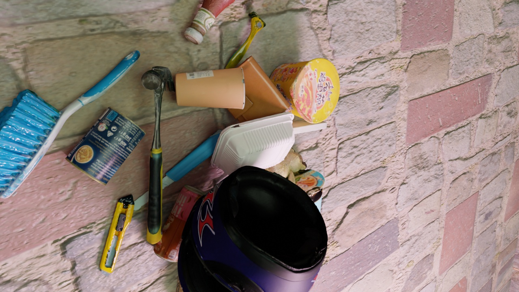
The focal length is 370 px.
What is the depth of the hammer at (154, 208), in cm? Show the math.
Edges: (158, 65), (158, 242)
Physical size parallel to the image plane ≈ 31.5 cm
Size in the image = 242 − 65 = 177 px
Distance from the camera = focal length × physical size ÷ size in the image = 370 × 31.5 ÷ 177 = 65.8 cm
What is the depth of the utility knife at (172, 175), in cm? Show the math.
Edges: (133, 209), (217, 140)
Physical size parallel to the image plane ≈ 21.5 cm
Size in the image = √((217 − 133)² + (209 − 140)²) = 109 px
Distance from the camera = focal length × physical size ÷ size in the image = 370 × 21.5 ÷ 109 = 73.0 cm
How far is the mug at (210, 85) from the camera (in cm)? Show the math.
Edges: (175, 94), (245, 87)
Physical size parallel to the image plane ≈ 12.9 cm
Size in the image = √((245 − 175)² + (94 − 87)²) = 70 px
Distance from the camera = focal length × physical size ÷ size in the image = 370 × 12.9 ÷ 70 = 68.2 cm
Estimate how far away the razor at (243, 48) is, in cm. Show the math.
Edges: (254, 11), (228, 68)
Physical size parallel to the image plane ≈ 12.9 cm
Size in the image = √((254 − 228)² + (68 − 11)²) = 63 px
Distance from the camera = focal length × physical size ÷ size in the image = 370 × 12.9 ÷ 63 = 75.8 cm
